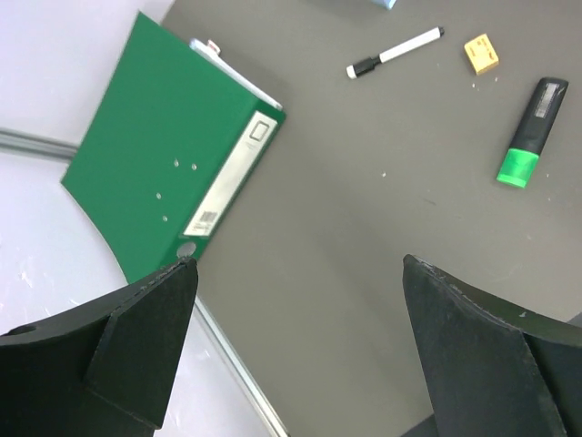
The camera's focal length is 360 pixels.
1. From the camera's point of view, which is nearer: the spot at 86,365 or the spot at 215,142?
The spot at 86,365, by the look of it.
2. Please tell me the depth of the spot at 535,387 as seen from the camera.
Depth: 6.3 cm.
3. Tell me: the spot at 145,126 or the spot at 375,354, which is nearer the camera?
The spot at 375,354 is in front.
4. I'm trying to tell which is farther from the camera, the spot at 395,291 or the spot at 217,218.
The spot at 217,218 is more distant.
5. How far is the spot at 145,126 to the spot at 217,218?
roughly 16.9 cm
